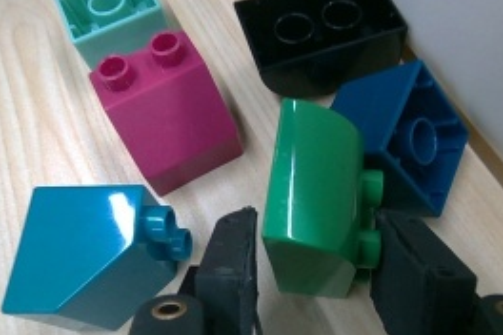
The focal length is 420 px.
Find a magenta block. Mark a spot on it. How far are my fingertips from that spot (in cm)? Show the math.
Where the fingertips would meet: pixel (312, 239), depth ≈ 11.2 cm
Magenta block: pixel (155, 86), depth ≈ 11.7 cm
Ahead = object depth − fingertip depth = 11.7 − 11.2 = 0.5 cm
Right of the fingertips ≈ -4.4 cm
Down from the fingertips ≈ -4.3 cm
Total distance = √(ahead² + right² + down²) = √(0.5² + (-4.4)² + (-4.3)²) = 6.2 cm
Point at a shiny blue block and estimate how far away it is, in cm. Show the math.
Pixel: (103, 244)
Edge pixels: (86, 323), (118, 186)
Size in pixels = √((118 − 86)² + (323 − 186)²) = 141 px
Physical size ≈ 3.5 cm
Depth = focal length × physical size ÷ size in pixels = 420 × 3.5 ÷ 141 = 10.4 cm
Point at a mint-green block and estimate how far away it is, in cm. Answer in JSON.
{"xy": [113, 18], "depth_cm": 14.2}
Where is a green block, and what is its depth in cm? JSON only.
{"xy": [322, 198], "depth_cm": 7.9}
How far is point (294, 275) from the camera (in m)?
0.088
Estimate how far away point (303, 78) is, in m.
0.132
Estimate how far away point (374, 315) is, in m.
0.116
